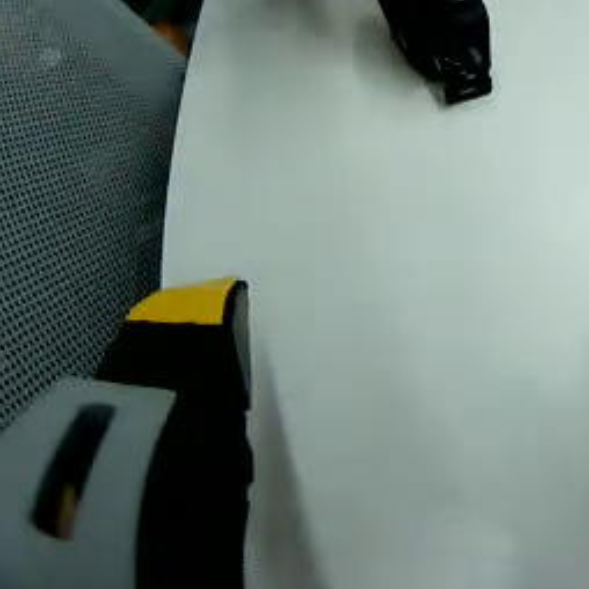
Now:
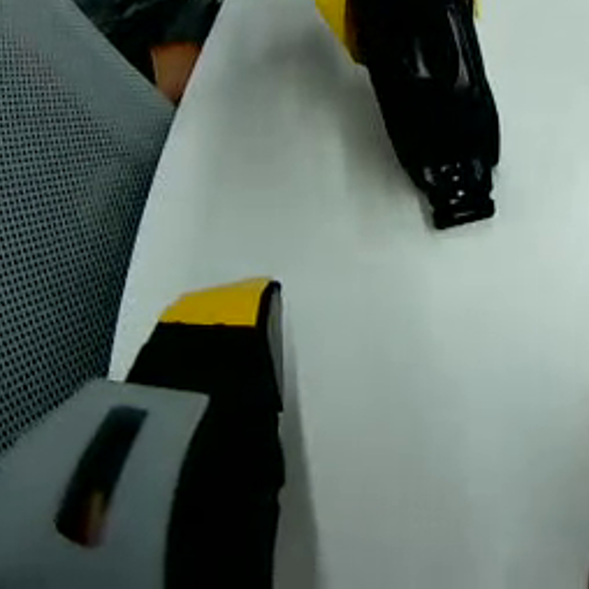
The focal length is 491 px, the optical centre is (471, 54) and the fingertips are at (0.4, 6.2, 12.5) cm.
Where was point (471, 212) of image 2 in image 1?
[474, 89]
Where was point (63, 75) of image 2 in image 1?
[83, 38]
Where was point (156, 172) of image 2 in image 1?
[179, 112]
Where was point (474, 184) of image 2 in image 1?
[474, 67]
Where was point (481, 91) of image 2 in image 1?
out of view
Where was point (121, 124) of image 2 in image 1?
[138, 79]
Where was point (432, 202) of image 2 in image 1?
[443, 82]
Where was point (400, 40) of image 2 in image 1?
out of view
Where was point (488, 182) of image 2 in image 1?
[486, 64]
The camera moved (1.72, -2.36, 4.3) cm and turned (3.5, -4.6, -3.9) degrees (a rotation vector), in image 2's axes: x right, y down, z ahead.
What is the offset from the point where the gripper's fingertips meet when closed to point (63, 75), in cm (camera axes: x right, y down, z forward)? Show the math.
Match in image 1: (83, 38)
Lens distortion: too large to triangulate
Depth: about 21.1 cm
Right of the camera: about -23.6 cm
Down from the camera: about 1.2 cm
Offset = (right, down, depth) - fingertips = (-23.6, 1.2, 21.1) - (0.4, 6.2, 12.5) = (-24.0, -5.0, 8.6) cm
Between the fingers? no
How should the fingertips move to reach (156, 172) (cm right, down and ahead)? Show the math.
Match in image 1: (179, 112)
Lens distortion: too large to triangulate
Depth: about 23.1 cm
Right of the camera: about -17.8 cm
Down from the camera: about 6.7 cm
Offset = (right, down, depth) - fingertips = (-17.8, 6.7, 23.1) - (0.4, 6.2, 12.5) = (-18.2, 0.5, 10.6) cm
Between the fingers? no
